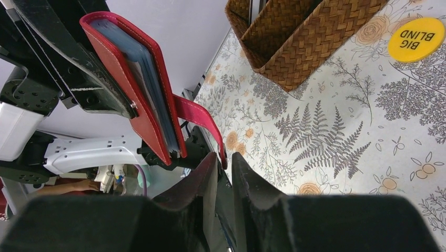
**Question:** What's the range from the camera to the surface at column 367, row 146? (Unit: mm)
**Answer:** Its depth is about 265 millimeters.

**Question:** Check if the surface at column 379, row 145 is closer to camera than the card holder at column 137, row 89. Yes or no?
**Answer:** No.

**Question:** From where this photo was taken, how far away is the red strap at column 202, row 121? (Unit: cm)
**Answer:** Its depth is about 15.3 centimeters.

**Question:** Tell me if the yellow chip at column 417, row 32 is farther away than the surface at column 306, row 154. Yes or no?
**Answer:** No.

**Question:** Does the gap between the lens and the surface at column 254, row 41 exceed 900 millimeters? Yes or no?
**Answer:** No.

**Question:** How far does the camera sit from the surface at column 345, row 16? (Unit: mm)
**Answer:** It's about 290 millimeters away.

